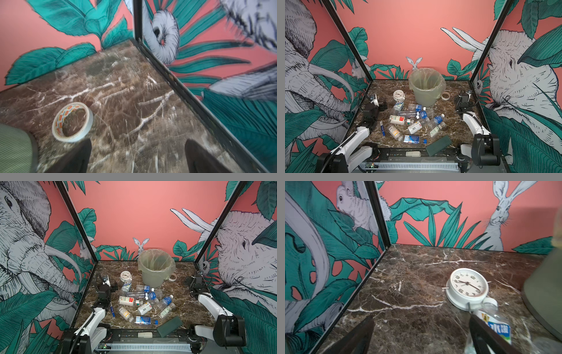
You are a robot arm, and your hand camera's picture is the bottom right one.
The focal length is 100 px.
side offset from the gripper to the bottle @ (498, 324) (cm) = right: 15.5
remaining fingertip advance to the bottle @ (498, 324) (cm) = 5.9
